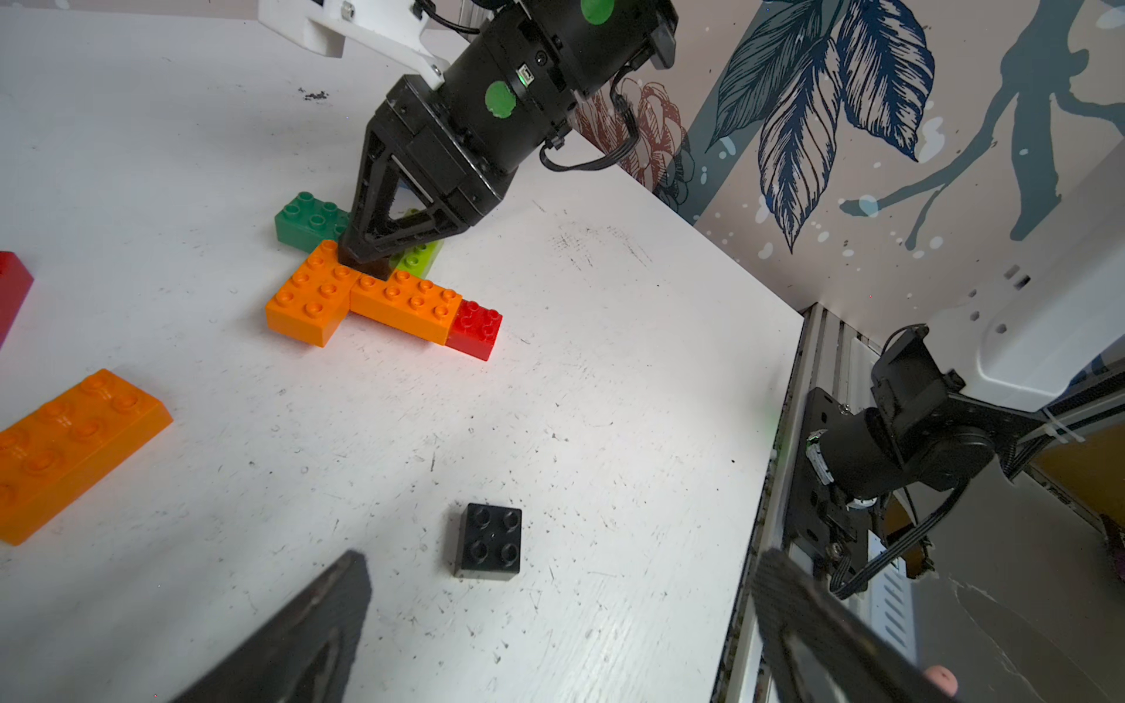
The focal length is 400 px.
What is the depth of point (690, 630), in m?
0.247
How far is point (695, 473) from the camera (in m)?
0.321
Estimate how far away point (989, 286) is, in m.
0.250
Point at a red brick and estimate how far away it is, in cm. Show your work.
Location: (478, 324)
Edges: (465, 353), (483, 307)
Size in the image = sqrt((483 - 465)^2 + (353 - 307)^2) = 49 px
True size: about 3.3 cm
Depth = focal length * true size / size in the image = 400 * 3.3 / 49 = 26.9 cm
